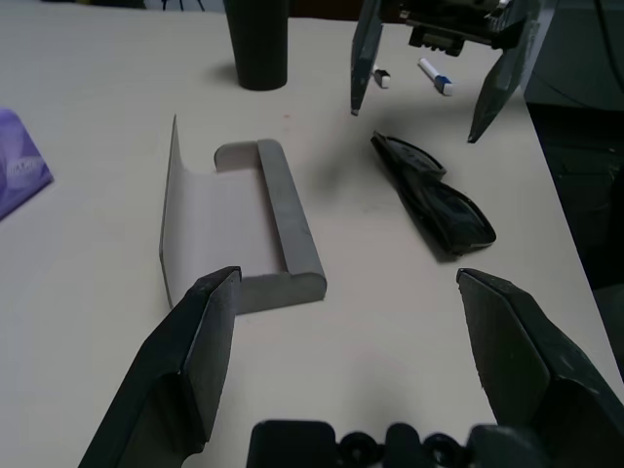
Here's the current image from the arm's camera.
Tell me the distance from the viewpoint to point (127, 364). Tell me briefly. I'd estimate 19.1 cm.
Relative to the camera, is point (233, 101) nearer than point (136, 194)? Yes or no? No.
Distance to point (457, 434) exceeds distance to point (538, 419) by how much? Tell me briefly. Around 9.0 cm deeper.
